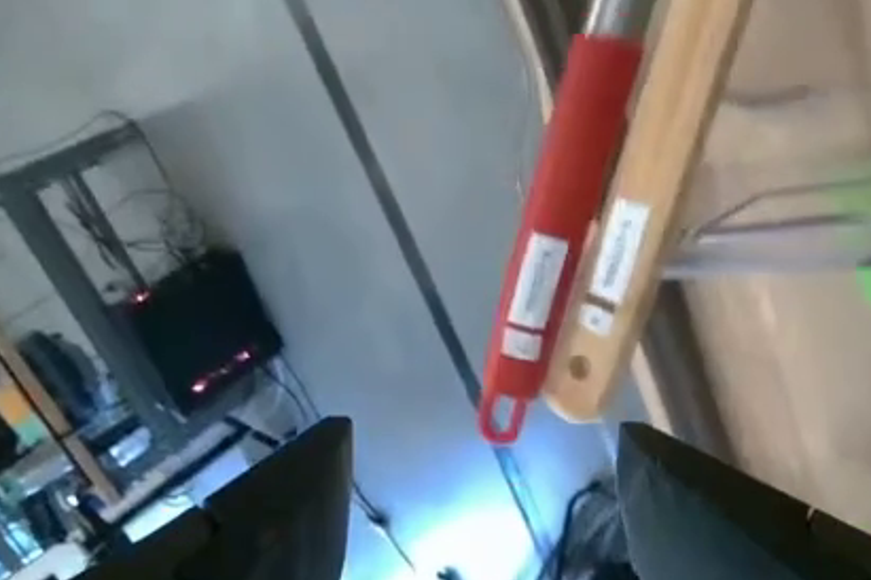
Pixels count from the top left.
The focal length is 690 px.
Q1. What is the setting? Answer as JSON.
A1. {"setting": "an indoor room with cables and equipment in the background"}

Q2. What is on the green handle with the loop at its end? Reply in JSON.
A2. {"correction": "the handle with the loop at its end is red, not green", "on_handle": "white labels"}

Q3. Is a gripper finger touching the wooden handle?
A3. No, neither gripper finger is touching the wooden handle.

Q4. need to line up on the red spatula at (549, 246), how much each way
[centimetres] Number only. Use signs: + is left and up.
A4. -2.4, +1.0

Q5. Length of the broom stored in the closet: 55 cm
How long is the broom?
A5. The broom is 55 cm long.

